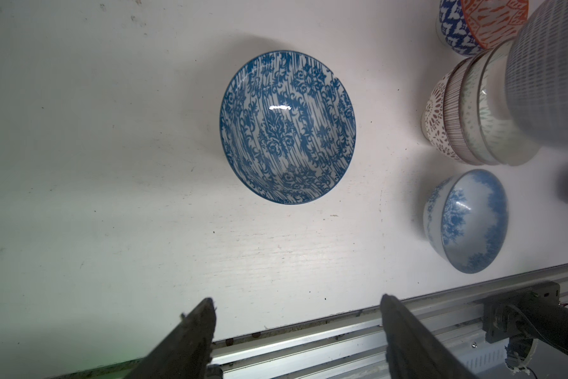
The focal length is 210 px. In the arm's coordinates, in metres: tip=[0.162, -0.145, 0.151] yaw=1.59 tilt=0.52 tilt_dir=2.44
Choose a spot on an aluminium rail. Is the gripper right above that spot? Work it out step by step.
Aluminium rail: pixel (329, 338)
Spot straight below the gripper: (255, 225)
Gap right in the picture ≈ 0.088 m
Gap up in the picture ≈ -0.143 m
Picture right, in the arm's axes = (cos(yaw), sin(yaw)) = (cos(1.59), sin(1.59)) = (-0.019, 1.000)
Picture up, in the arm's axes = (-sin(yaw), cos(yaw)) = (-1.000, -0.019)
Move = gap right * picture right + gap up * picture up = 0.088 * (-0.019, 1.000) + (-0.143) * (-1.000, -0.019) = (0.141, 0.091) m
Target = tip + move = (0.162, -0.145) + (0.141, 0.091) = (0.303, -0.054) m
Length of the move = sqrt(0.141^2 + 0.091^2) = 0.168 m
Lined up (within 0.02 m)? 0.168 >= 0.02, so no
